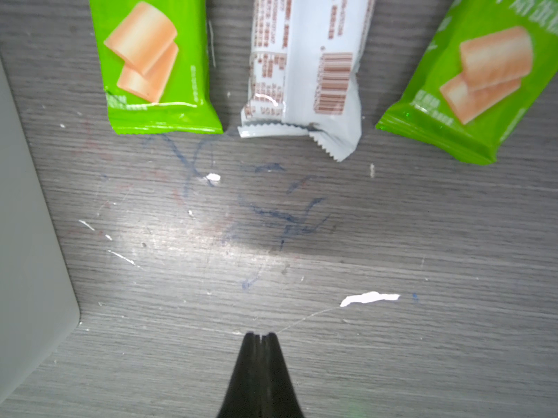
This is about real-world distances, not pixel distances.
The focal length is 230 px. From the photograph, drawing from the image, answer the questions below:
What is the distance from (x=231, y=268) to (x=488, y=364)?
17.3 cm

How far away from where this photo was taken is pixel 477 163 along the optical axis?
11.3 centimetres

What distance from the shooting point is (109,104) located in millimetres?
98

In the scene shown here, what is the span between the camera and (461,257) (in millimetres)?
133

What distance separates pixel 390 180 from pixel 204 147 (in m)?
0.10

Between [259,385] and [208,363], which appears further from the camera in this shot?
[208,363]

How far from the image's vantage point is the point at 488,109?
0.10 m

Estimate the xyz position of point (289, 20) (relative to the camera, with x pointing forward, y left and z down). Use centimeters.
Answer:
(8.8, -0.4, -6.6)

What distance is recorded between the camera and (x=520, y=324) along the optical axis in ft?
0.48

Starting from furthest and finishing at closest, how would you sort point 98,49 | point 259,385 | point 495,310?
point 495,310, point 98,49, point 259,385

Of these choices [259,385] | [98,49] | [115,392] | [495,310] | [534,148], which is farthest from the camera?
[115,392]

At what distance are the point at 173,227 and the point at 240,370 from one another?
8.3cm

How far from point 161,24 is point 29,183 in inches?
4.11

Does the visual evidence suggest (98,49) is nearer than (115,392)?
Yes

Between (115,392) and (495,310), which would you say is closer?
(495,310)

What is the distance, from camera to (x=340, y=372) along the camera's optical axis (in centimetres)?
16.0

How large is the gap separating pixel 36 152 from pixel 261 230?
12.5cm

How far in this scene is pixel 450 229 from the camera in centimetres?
12.8

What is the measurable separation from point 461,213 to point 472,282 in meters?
0.04

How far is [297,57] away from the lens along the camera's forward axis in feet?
0.30

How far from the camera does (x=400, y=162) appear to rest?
118mm

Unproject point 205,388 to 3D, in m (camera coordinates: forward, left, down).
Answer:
(0.167, 0.053, 0.121)

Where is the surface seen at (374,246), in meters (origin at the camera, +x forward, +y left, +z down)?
(0.132, -0.052, 0.020)
